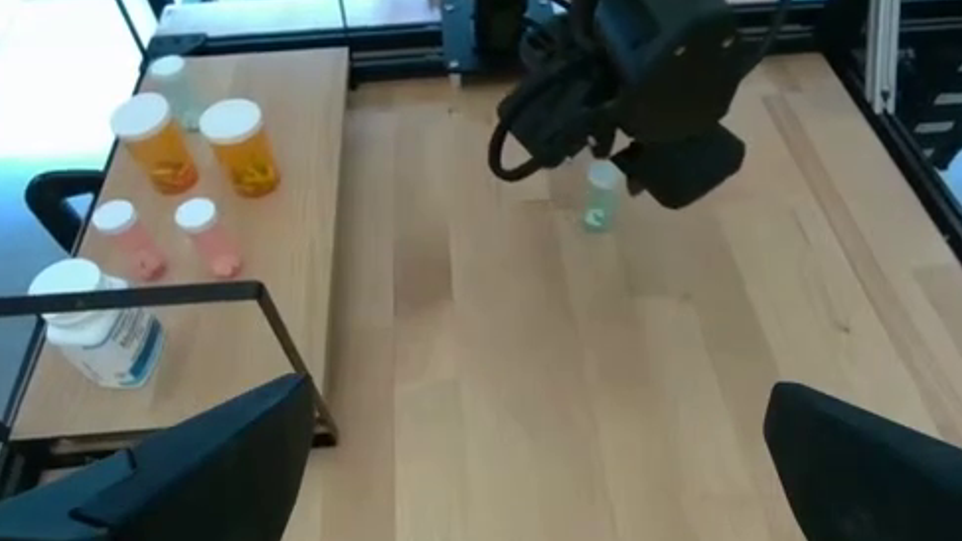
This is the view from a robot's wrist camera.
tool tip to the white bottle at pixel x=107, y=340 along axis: 251 millimeters.
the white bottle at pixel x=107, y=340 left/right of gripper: Left.
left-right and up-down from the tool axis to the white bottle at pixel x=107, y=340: Left 236 millimeters, down 98 millimeters.
